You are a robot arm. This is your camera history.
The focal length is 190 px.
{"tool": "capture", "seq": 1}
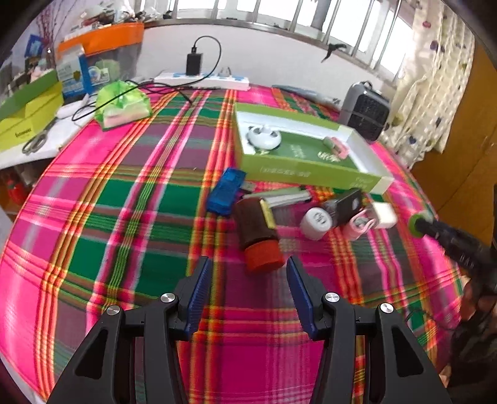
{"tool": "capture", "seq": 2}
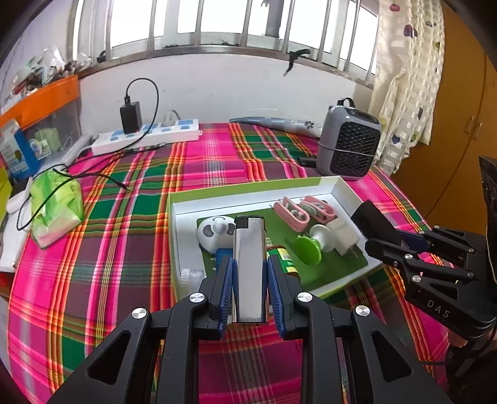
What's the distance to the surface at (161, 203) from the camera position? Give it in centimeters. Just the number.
23.3
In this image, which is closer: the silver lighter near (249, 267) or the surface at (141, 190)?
silver lighter near (249, 267)
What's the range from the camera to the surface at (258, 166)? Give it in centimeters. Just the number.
30.7
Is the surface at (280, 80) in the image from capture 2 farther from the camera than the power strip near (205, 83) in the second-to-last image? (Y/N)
Y
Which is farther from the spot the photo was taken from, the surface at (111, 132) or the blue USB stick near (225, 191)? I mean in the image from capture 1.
surface at (111, 132)
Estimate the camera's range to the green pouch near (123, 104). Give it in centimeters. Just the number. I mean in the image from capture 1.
21.6
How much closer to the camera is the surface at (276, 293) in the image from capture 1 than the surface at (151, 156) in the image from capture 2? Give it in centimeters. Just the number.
17.9
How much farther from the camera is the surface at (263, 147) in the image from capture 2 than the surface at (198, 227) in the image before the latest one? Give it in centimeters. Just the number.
21.4
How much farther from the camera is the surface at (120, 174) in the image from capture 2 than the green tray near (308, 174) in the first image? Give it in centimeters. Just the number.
6.6
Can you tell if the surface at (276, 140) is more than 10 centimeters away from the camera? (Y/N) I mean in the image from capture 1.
Y
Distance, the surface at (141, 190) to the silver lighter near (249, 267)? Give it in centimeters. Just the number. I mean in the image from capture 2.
21.2
